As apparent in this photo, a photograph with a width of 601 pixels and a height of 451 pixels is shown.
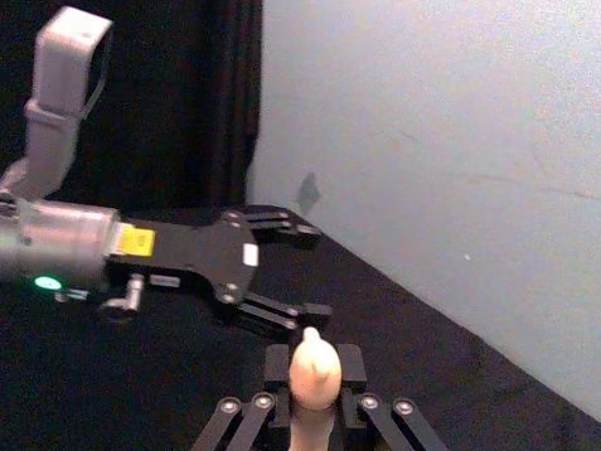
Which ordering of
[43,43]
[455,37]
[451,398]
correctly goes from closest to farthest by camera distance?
[43,43] < [451,398] < [455,37]

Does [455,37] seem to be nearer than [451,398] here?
No

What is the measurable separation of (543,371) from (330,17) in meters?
0.537

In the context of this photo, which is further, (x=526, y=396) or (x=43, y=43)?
(x=526, y=396)

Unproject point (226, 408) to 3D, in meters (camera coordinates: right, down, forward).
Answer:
(-0.019, 0.048, 0.131)

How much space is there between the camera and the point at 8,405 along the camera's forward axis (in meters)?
0.378

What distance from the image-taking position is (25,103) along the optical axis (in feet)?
2.576

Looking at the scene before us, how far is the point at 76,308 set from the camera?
516mm

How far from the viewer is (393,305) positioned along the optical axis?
0.579 m

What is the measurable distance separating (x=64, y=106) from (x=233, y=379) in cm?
28.3

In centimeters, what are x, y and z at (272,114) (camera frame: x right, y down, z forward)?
(-5.1, -20.5, 90.2)

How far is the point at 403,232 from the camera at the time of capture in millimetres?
626

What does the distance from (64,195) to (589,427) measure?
815 millimetres

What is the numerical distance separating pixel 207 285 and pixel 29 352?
0.755ft

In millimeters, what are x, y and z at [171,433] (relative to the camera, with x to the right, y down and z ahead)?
(-96, 155, 372)

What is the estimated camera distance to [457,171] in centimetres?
54.2

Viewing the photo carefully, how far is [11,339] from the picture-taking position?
452 mm

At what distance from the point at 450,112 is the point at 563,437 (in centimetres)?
32.7

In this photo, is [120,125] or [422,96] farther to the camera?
[120,125]

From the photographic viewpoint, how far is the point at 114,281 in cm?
32.2

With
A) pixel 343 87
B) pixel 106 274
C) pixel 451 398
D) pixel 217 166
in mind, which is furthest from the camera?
pixel 217 166

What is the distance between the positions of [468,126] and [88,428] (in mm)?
448

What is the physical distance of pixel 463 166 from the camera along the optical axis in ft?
1.758
